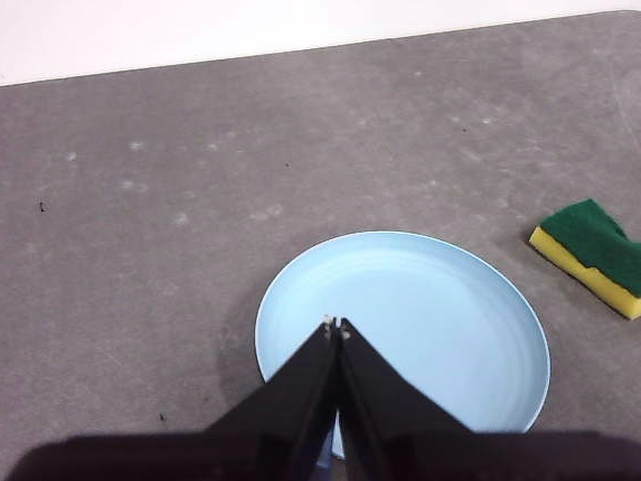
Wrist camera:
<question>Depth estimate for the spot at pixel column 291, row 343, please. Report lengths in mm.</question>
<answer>364 millimetres.</answer>
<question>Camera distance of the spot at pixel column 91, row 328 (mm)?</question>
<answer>376 millimetres.</answer>
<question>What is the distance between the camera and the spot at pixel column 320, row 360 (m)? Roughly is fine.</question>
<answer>0.11 metres.</answer>
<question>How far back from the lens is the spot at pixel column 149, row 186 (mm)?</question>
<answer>508 millimetres.</answer>
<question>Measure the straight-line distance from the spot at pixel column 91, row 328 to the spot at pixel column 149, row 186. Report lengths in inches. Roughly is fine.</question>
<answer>7 inches.</answer>
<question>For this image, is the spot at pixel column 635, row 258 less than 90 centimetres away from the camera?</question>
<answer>Yes.</answer>
